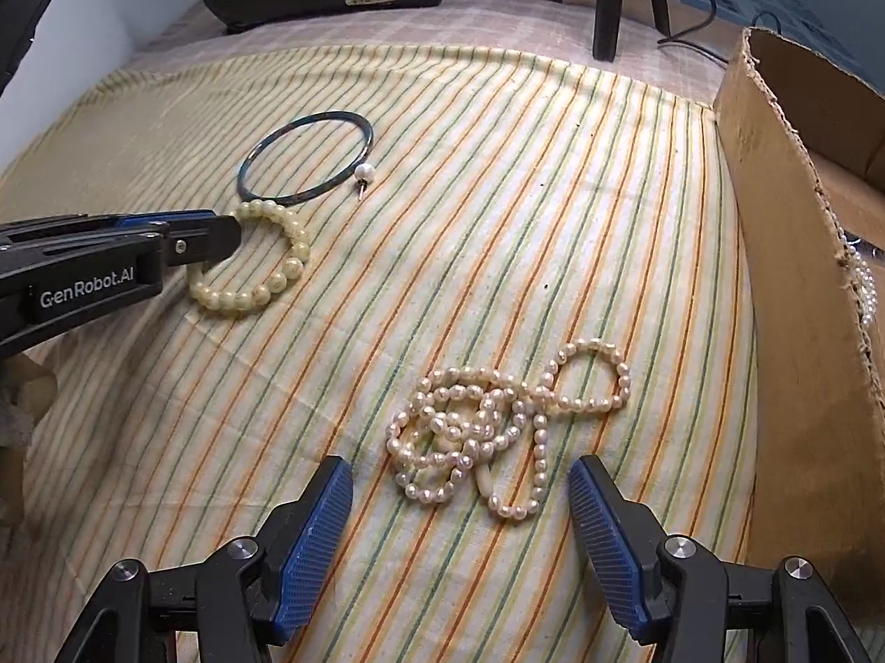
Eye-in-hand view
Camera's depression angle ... 62 degrees
